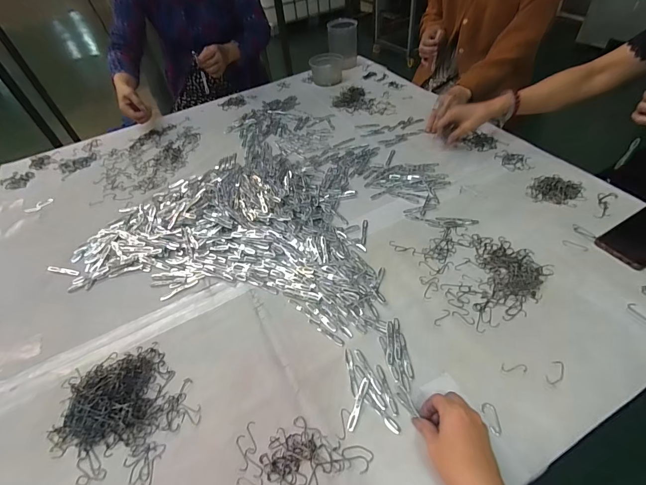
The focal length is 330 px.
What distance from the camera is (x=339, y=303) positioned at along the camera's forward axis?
552 millimetres

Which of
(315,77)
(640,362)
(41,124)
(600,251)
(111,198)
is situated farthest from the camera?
(41,124)

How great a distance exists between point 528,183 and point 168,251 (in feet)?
2.527

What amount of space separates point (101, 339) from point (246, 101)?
84.4 centimetres

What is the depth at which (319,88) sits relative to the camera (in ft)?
3.704

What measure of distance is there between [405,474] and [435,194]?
0.515m

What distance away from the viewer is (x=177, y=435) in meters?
0.454

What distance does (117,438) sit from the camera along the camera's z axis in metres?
0.454

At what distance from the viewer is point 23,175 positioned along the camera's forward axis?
0.934 m

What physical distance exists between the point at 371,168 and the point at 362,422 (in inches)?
21.91

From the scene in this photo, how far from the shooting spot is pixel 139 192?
83.8 centimetres

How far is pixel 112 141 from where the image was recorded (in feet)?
3.310

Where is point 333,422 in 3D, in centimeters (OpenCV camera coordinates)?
(1.4, 24.0, 44.5)

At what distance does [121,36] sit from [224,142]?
53.0 cm

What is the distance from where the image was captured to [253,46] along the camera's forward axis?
125.9cm

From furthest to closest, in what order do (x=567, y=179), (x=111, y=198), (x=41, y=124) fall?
(x=41, y=124) → (x=111, y=198) → (x=567, y=179)

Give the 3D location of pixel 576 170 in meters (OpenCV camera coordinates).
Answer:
(0.554, -0.157, 0.729)

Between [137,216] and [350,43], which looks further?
[350,43]

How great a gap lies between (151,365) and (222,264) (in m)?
0.208

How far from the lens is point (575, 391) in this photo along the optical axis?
0.434 meters

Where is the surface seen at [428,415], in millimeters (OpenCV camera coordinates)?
(133, 217, 421)

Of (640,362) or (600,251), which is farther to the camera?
(600,251)
